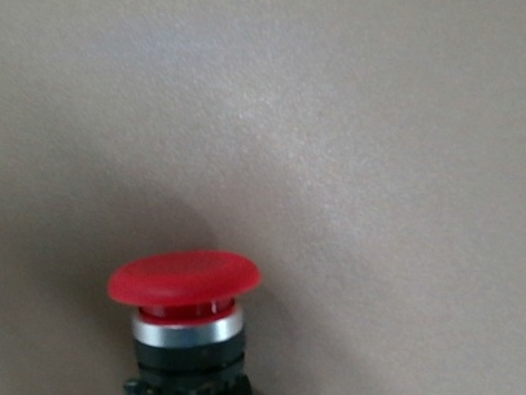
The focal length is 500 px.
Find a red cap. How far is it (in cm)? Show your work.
Location: (187, 286)
Opposite edges: (108, 286), (255, 286)
Apparent size = 255 - 108 = 147 px
Physical size: about 3.7 cm
Distance = focal length * physical size / apparent size = 500 * 3.7 / 147 = 12.6 cm
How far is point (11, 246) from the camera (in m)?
0.144
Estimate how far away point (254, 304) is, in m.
0.152
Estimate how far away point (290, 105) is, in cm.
14.3
